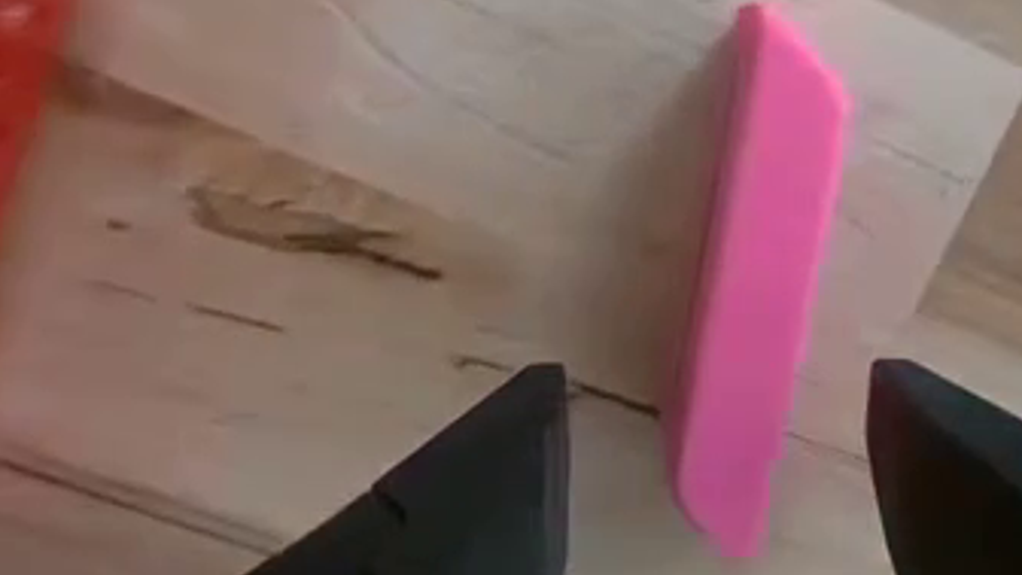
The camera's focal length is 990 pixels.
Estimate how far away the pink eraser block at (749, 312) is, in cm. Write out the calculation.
Real size ~ 5.4 cm
Edges: (711, 540), (797, 36)
Size in pixels = sqrt((797 - 711)**2 + (540 - 36)**2) = 511 px
Distance = focal length * real size / size in pixels = 990 * 5.4 / 511 = 10.5 cm
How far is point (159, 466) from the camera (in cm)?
12.6
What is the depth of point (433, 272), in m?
0.122
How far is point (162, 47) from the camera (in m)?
0.116
